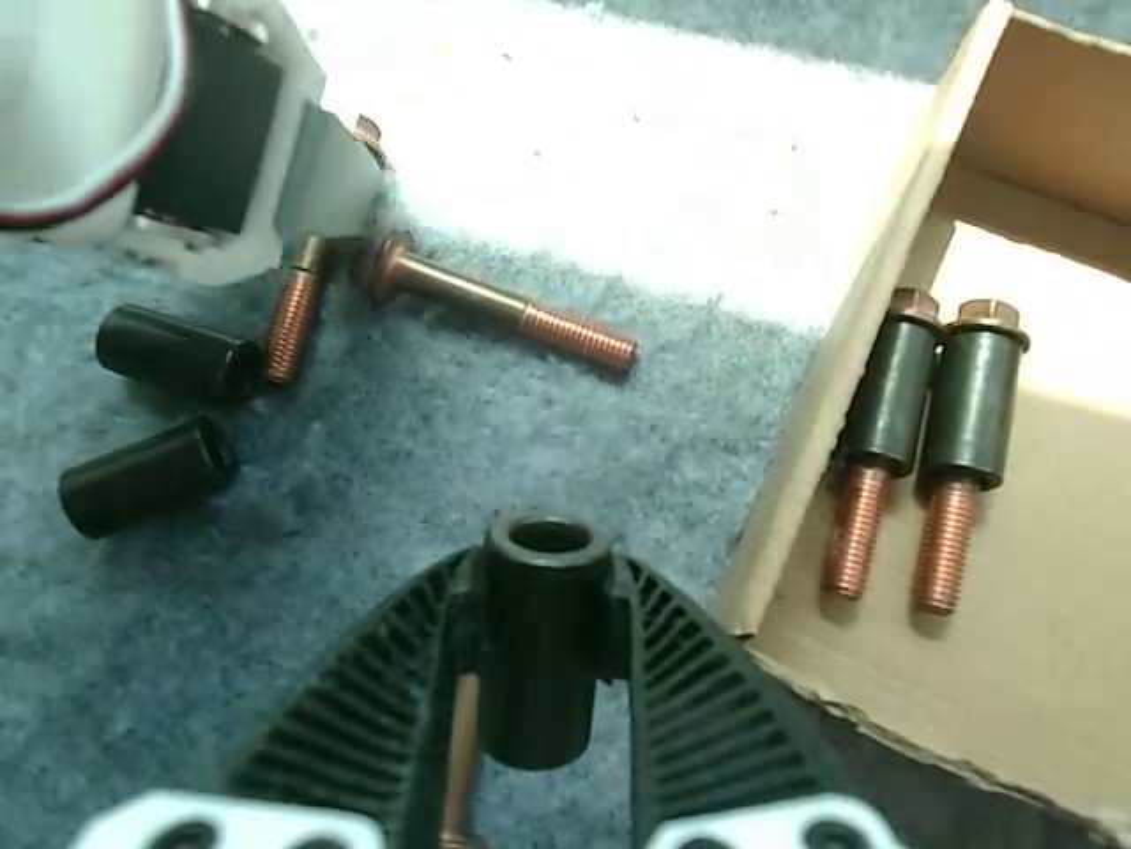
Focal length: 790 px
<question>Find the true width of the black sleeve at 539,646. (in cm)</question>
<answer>approximately 2 cm</answer>
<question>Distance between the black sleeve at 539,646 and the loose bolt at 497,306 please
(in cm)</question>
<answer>approximately 11 cm</answer>
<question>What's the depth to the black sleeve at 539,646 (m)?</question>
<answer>approximately 0.11 m</answer>
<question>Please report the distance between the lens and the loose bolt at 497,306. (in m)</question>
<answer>approximately 0.20 m</answer>
